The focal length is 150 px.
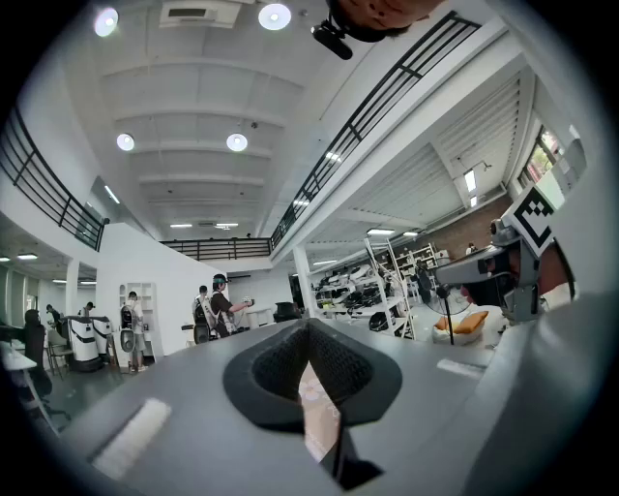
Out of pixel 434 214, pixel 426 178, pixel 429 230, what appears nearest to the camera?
pixel 426 178

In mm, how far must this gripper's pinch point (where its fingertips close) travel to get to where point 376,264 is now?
1950

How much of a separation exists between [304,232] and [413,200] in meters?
2.845

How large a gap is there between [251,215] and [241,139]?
5.492 m

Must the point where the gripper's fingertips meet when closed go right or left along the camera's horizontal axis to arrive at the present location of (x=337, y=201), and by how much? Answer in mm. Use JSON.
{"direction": "right", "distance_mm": 444}

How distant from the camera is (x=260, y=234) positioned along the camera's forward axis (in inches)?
340.83

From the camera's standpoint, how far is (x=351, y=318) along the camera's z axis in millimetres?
3133

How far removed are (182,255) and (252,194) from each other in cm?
462.2

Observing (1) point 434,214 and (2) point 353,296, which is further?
(1) point 434,214

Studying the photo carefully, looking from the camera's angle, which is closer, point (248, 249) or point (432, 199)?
point (432, 199)

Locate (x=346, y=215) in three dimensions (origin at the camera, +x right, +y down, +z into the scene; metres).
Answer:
(0.758, -0.628, 2.861)

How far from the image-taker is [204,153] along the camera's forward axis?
158.23 inches

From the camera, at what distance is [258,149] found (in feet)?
15.226

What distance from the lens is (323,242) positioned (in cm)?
479.8

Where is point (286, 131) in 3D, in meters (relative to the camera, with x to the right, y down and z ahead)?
(-0.748, -3.830, 4.066)

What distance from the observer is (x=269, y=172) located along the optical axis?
557.9 centimetres

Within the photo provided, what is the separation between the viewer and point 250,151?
454.1 centimetres

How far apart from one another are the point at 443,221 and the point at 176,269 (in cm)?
904.6

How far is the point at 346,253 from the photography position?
20.714 ft

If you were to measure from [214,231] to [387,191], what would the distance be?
8.944 metres

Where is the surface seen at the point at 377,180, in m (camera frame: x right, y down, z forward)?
(0.942, -0.908, 1.799)

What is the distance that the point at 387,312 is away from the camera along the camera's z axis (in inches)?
65.59

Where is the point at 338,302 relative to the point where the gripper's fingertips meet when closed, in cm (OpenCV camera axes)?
(58.9, 108.0, 267.4)

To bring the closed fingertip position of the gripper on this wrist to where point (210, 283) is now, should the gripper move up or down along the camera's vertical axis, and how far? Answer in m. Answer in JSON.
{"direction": "down", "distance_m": 0.892}

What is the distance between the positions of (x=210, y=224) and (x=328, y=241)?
6.692 metres

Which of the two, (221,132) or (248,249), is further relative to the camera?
(248,249)

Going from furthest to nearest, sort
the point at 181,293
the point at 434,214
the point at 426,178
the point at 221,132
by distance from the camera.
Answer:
1. the point at 434,214
2. the point at 221,132
3. the point at 181,293
4. the point at 426,178
